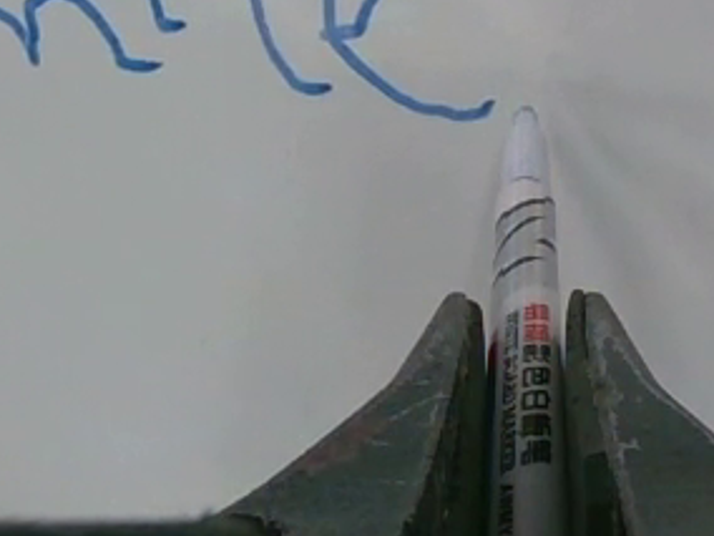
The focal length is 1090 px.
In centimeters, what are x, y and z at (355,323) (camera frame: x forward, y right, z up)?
(26.1, 0.1, -1.3)

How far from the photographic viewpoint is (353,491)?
0.08 metres

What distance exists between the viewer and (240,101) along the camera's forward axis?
0.24m

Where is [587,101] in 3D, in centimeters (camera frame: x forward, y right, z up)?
(21.1, 4.6, 3.3)

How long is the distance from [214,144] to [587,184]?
3.28 inches

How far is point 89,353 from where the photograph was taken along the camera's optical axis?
0.30 metres

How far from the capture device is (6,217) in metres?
0.28

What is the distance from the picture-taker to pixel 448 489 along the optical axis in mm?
83

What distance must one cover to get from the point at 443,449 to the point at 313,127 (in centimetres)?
15.2

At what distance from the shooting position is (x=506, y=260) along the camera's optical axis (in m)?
0.16

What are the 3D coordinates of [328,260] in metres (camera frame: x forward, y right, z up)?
(0.254, -0.005, 0.002)

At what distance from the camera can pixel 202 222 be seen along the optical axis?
10.28 inches

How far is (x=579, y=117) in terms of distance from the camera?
8.39 inches

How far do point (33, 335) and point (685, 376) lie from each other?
0.546 ft

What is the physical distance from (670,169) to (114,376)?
0.517 feet

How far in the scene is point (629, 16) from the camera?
0.20m

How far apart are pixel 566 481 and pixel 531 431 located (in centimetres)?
2.5

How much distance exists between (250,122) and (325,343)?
5.8 centimetres
